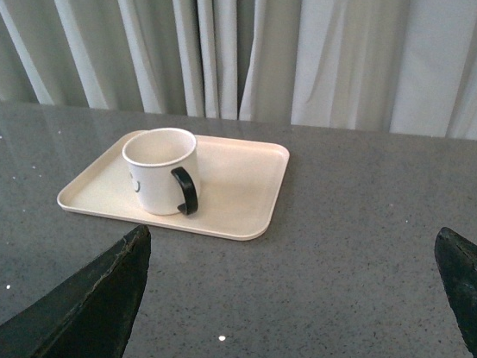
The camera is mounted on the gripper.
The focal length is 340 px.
**Question:** How far to the side of the end effector does the mug located at column 160, row 155 lie?
**Answer:** 162 mm to the left

**Question:** Estimate depth: the mug located at column 160, row 155.
**Answer:** 500 mm

